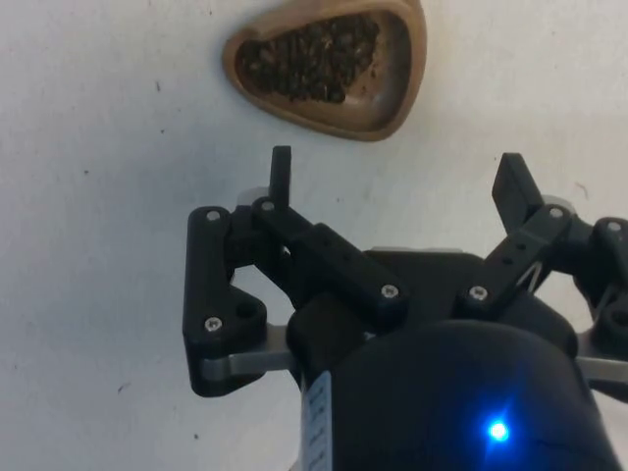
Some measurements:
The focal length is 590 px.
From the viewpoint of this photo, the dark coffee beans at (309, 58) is 297mm away.
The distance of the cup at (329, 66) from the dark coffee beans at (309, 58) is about 11mm.
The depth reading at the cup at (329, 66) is 303mm.
